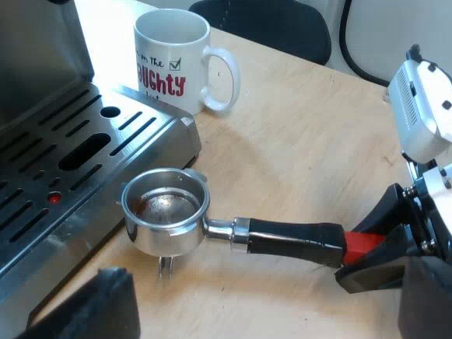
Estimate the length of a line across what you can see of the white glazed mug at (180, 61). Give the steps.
True size ≈ 10.8 cm
Edge pixels: (136, 61), (236, 61)
Size in the image = 236 − 136 = 100 px
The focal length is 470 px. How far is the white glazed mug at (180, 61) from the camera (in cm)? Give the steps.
Distance = focal length × true size ÷ size in the image = 470 × 10.8 ÷ 100 = 50.8 cm
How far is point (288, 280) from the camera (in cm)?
40.6
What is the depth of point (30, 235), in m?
0.340
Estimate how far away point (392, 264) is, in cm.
31.7
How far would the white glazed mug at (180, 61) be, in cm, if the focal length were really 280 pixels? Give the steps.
Distance = focal length × true size ÷ size in the image = 280 × 10.8 ÷ 100 = 30.2 cm
